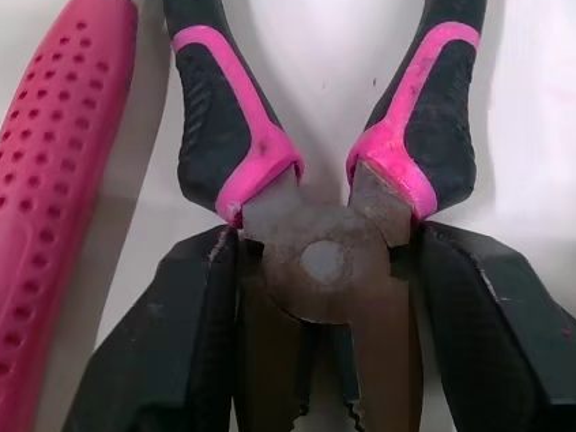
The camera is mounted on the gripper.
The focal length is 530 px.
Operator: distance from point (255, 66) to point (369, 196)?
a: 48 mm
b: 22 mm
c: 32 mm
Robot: a: 48 mm
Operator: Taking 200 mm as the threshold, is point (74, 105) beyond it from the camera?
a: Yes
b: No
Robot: b: No
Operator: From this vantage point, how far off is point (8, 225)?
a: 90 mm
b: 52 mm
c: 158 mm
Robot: a: 90 mm
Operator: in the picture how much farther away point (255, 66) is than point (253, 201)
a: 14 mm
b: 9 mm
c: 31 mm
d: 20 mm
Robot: c: 31 mm
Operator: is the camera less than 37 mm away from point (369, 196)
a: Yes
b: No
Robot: b: No
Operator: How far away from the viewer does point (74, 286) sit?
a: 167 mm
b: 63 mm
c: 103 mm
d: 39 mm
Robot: c: 103 mm
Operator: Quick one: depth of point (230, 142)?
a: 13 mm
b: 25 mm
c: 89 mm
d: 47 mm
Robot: c: 89 mm
